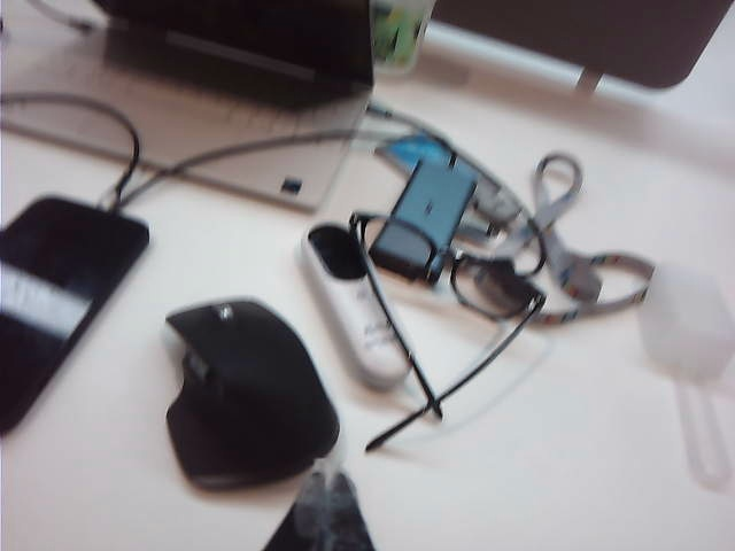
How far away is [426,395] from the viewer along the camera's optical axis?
0.299 metres

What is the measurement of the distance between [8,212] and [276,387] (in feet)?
0.809

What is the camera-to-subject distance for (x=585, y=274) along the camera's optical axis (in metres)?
0.397

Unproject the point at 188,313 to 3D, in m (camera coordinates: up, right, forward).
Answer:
(-0.023, -0.104, 0.294)

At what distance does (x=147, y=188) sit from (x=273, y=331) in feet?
0.628

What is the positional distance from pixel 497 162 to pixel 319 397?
0.333 m

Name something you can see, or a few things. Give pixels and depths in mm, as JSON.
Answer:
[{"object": "lanyard", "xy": [573, 265], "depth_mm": 404}, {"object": "black phone", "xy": [52, 300], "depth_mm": 307}, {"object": "mouse", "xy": [248, 396], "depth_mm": 249}]

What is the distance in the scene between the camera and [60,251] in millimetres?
331

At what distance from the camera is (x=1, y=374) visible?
27.0 centimetres

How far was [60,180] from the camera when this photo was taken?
38.9cm

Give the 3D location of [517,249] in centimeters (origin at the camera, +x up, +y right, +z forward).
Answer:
(1.9, 11.4, 41.7)

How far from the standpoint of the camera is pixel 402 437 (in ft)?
0.959

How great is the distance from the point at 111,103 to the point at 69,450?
31.7 cm

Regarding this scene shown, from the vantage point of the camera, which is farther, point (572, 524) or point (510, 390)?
point (510, 390)

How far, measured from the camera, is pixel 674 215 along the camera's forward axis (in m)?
0.499

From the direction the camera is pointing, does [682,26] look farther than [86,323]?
Yes

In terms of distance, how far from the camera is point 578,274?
0.395 m
